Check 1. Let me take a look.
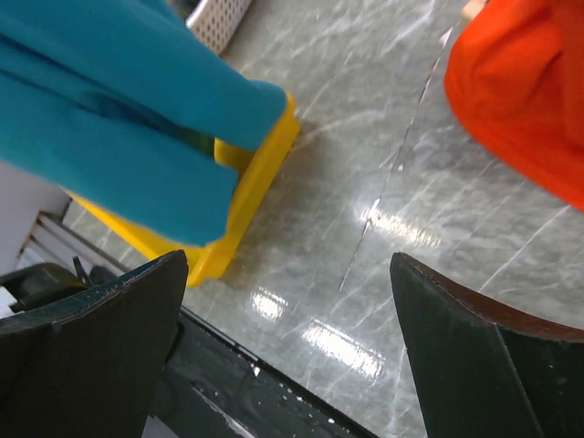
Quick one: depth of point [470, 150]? Roughly 362 millimeters.
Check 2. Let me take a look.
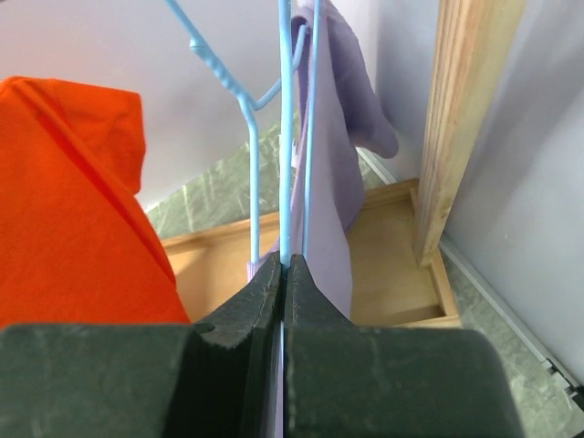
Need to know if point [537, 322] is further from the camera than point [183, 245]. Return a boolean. False
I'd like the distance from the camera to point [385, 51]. About 448 millimeters.
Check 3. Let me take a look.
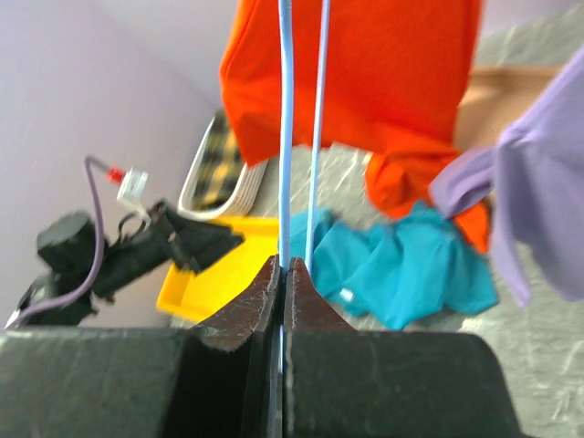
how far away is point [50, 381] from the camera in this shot Close to 31 millimeters.
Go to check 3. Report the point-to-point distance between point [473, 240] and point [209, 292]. I get 621 millimeters.
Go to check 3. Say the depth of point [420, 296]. About 499 millimeters.
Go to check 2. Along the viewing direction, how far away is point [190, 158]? The camera is 728 millimeters from point [190, 158].
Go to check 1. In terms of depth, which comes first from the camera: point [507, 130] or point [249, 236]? Point [507, 130] is closer.
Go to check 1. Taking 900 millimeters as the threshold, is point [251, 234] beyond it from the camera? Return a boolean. False
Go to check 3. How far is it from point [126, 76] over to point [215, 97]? 272 millimeters
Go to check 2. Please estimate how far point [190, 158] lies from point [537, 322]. Around 659 millimeters.
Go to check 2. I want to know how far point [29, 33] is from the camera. 437 millimeters, roughly.
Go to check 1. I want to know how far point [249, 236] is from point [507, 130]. Around 303 millimeters, point to point.
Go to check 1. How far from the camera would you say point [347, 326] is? Roughly 370 millimeters.
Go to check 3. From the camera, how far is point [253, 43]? Around 423 millimeters.
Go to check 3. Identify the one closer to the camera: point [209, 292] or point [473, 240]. Point [473, 240], by the look of it.
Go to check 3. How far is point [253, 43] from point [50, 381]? Straight line: 451 millimeters.
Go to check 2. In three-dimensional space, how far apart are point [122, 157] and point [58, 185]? About 97 millimeters.
